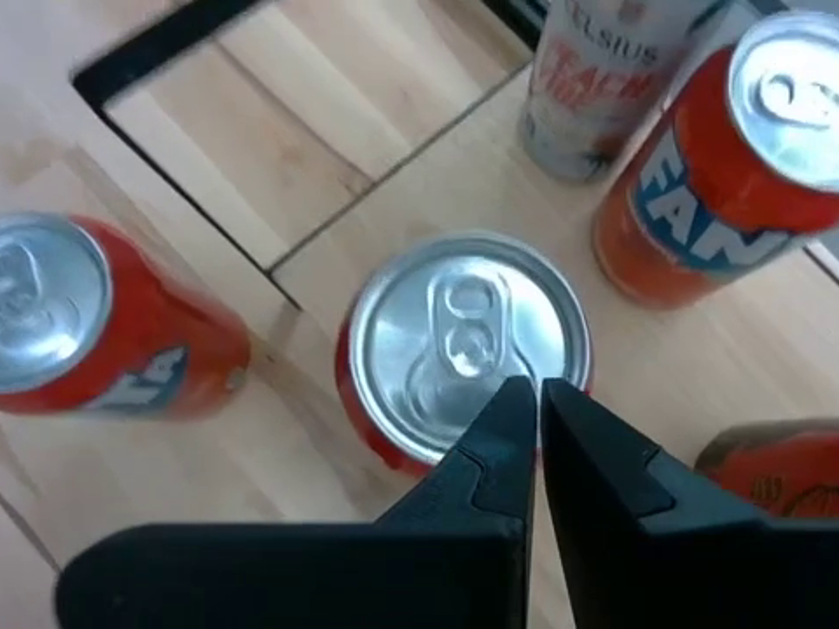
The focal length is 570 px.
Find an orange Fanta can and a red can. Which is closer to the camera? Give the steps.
Orange Fanta can: at (761, 158), depth ≈ 15.0 cm
Red can: at (462, 341), depth ≈ 12.5 cm
Comparison: 12.5 < 15.0
Closer to the camera: red can
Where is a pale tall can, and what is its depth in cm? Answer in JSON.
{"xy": [612, 70], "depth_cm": 19.0}
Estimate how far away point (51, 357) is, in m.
0.162
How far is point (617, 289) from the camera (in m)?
0.265
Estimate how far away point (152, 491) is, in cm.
26.7
